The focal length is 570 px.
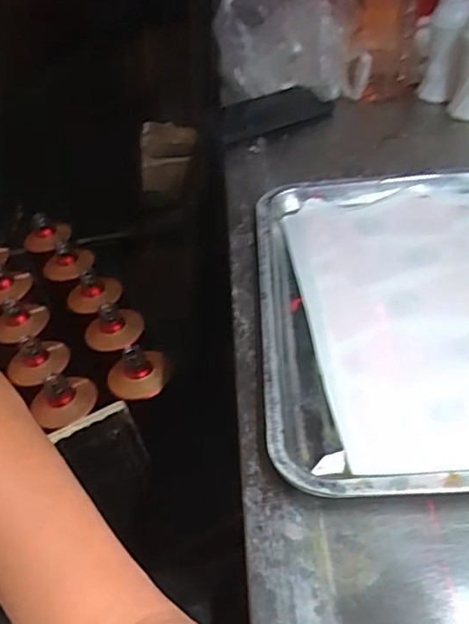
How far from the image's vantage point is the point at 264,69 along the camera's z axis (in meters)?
0.78

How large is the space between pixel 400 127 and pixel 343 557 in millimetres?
551

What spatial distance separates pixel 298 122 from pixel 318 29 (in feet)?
0.33

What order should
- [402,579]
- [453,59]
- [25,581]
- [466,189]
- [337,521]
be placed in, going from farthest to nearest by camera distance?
[453,59] → [466,189] → [337,521] → [402,579] → [25,581]

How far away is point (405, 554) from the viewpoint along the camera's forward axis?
0.29 meters

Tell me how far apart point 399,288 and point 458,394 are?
0.11m

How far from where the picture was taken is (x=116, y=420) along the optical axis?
530mm

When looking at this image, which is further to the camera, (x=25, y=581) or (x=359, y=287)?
(x=359, y=287)

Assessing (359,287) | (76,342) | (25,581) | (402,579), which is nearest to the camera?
(25,581)

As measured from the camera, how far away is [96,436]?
53.9cm

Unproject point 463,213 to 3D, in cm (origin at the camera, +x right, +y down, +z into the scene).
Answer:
(20.6, -8.6, 53.4)

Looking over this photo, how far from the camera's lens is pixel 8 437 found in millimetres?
264

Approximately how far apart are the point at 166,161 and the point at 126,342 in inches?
13.30

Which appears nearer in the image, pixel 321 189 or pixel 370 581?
pixel 370 581

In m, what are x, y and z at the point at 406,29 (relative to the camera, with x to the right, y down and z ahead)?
(0.202, -0.327, 0.724)

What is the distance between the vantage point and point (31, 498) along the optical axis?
23.9 cm

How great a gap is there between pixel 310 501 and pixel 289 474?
2.3cm

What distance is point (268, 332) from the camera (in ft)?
1.37

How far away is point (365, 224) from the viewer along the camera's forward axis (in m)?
0.54

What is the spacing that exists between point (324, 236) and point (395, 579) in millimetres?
316

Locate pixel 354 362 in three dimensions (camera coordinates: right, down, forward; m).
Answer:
(0.086, 0.038, 0.410)

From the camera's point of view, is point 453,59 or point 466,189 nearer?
point 466,189

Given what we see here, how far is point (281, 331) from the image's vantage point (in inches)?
16.69
